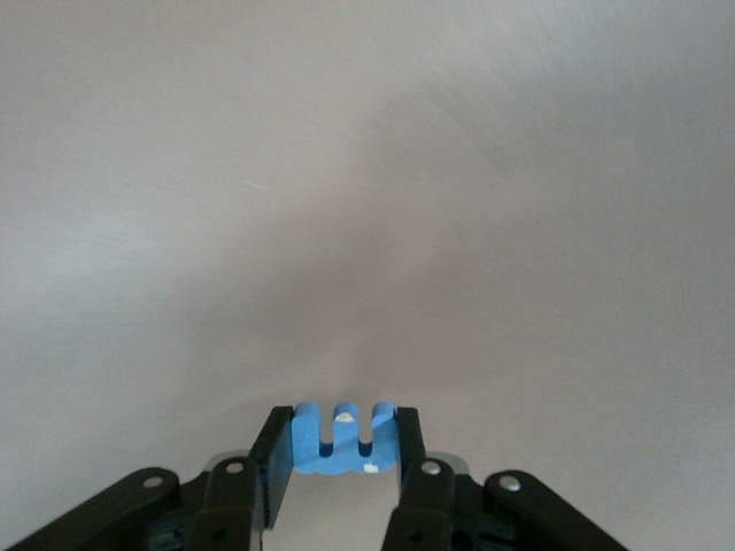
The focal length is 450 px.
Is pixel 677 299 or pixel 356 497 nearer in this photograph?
pixel 677 299

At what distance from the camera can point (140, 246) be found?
7.00 inches

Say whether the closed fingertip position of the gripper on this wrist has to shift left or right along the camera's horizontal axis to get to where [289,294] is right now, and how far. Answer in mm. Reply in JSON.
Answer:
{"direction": "left", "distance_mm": 23}

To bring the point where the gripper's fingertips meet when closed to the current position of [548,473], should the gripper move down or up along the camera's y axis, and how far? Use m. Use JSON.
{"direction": "down", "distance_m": 0.027}

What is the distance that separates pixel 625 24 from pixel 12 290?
0.851 ft

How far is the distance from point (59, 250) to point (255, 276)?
0.080m

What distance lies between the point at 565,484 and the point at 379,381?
0.103 meters

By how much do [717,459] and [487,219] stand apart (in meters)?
0.158

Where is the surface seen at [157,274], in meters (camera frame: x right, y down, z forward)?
(-0.087, -0.002, 0.181)

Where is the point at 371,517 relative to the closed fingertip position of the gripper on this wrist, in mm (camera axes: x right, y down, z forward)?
(10, 50, 46)

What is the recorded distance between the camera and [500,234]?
17.7 centimetres

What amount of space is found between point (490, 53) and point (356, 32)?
0.049 meters

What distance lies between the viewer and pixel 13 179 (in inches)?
6.73

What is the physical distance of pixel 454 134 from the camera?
0.168 meters

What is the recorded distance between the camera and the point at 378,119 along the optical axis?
0.546ft

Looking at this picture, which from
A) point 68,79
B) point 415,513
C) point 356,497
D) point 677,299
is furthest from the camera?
point 356,497

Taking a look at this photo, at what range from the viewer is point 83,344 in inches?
7.40

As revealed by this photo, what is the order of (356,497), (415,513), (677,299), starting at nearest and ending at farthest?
(415,513) → (677,299) → (356,497)

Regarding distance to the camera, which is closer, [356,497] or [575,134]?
[575,134]

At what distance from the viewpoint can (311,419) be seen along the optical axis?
14.7 centimetres

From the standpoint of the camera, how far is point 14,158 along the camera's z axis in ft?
0.555

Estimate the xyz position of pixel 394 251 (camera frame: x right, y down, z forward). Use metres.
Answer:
(0.009, -0.011, 0.179)

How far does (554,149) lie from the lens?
170mm

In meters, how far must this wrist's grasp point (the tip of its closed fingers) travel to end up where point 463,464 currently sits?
0.052

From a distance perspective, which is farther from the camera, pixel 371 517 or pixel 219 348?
pixel 371 517

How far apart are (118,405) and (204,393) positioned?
0.129 feet

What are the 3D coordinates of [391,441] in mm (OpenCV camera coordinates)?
(7, 54, 148)
